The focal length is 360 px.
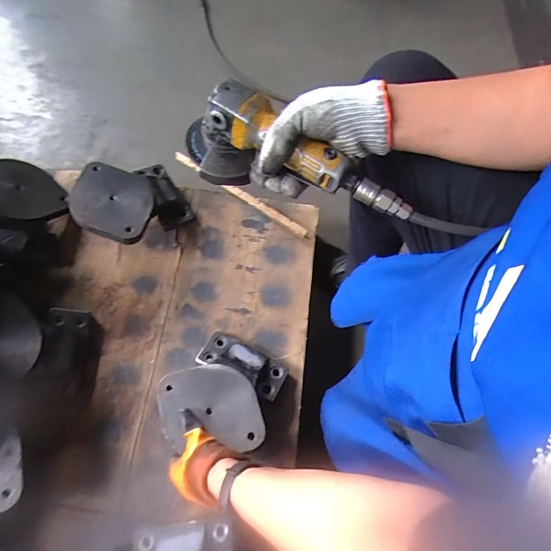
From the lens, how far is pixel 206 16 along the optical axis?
1.164 m

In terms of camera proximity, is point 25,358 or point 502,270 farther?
point 25,358

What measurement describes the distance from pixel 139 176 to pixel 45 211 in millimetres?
182

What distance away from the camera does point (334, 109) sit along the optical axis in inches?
13.47

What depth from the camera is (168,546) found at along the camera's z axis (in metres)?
0.495

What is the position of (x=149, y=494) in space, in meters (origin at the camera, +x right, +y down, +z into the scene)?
(-0.201, 0.348, 0.568)

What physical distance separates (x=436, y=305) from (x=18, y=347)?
0.605 m

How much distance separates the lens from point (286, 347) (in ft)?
2.085

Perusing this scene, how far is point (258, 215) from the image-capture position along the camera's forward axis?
0.732 meters

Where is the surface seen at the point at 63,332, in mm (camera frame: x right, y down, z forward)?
(-361, 96, 606)

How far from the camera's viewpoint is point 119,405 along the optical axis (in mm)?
606

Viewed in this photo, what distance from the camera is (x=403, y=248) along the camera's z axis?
58.2 cm

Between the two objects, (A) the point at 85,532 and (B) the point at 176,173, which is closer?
(A) the point at 85,532

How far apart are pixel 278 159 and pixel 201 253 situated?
0.378 metres

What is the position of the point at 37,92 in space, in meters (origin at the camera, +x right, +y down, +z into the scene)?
(-0.721, -0.555, 1.081)

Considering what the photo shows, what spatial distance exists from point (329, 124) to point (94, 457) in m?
0.602

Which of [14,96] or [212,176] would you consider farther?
[14,96]

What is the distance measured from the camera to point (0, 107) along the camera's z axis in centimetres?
102.9

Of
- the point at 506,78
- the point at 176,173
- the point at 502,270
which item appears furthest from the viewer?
the point at 176,173

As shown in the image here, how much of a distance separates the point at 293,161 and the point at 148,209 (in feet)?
1.162

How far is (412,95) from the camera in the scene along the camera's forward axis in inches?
13.60

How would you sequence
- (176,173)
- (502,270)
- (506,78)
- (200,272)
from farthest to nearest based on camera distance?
1. (176,173)
2. (200,272)
3. (506,78)
4. (502,270)

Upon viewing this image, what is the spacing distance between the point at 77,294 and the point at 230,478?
0.449m
